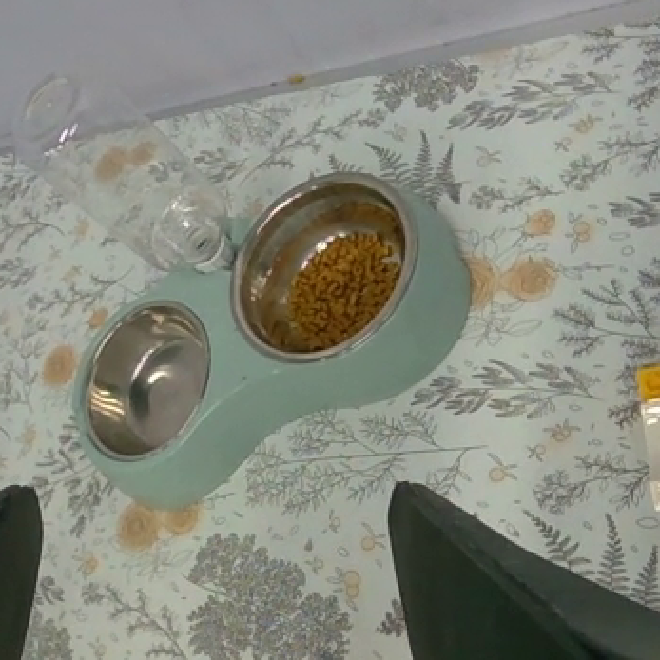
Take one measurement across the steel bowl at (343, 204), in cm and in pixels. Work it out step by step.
Physical span ≈ 13.1 cm
Edge pixels: (250, 341), (397, 195)
Span in pixels = √((397 - 250)² + (341 - 195)²) = 207 px
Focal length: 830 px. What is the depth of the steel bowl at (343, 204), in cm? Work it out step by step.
Depth = focal length × physical span / span in pixels = 830 × 13.1 / 207 = 52.5 cm
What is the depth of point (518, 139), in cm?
54.1
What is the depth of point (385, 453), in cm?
52.3
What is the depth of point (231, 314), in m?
0.56
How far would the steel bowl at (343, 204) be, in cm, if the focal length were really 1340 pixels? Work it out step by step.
Depth = focal length × physical span / span in pixels = 1340 × 13.1 / 207 = 84.8 cm
